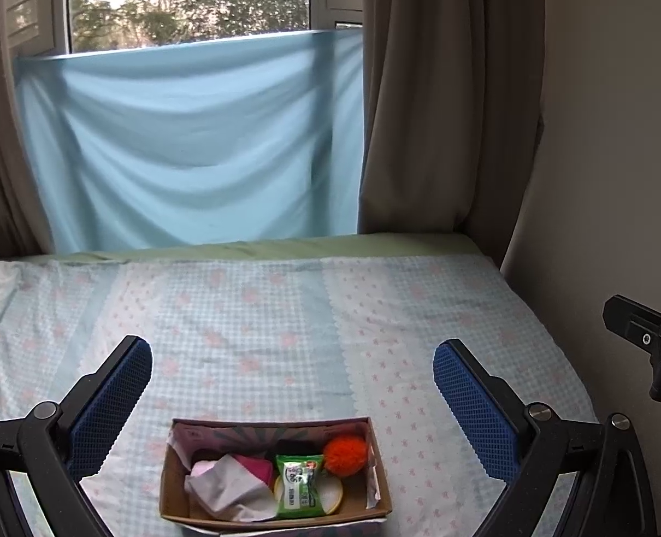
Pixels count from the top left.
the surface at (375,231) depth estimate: 43.8 in
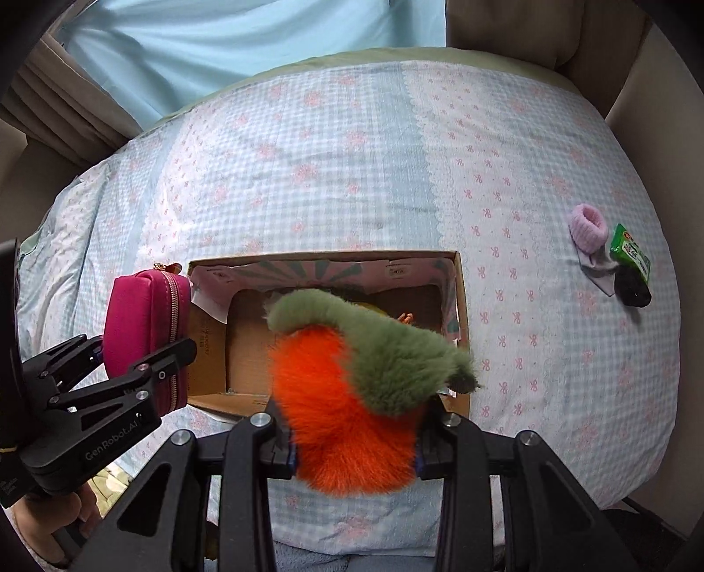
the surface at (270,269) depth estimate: 11.8 in
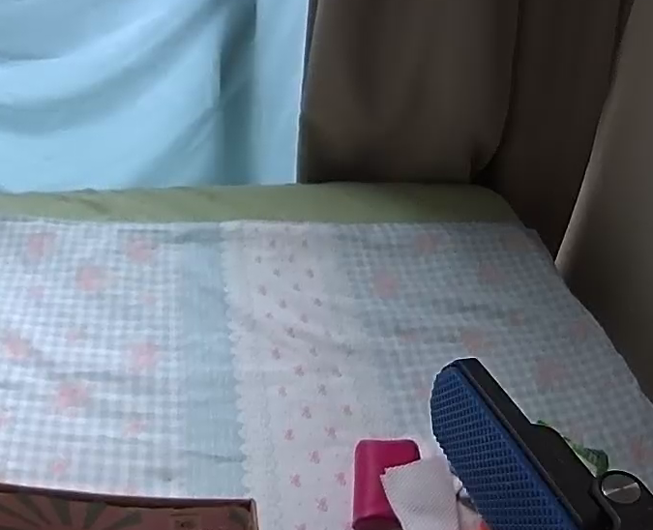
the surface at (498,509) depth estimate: 3.8 in
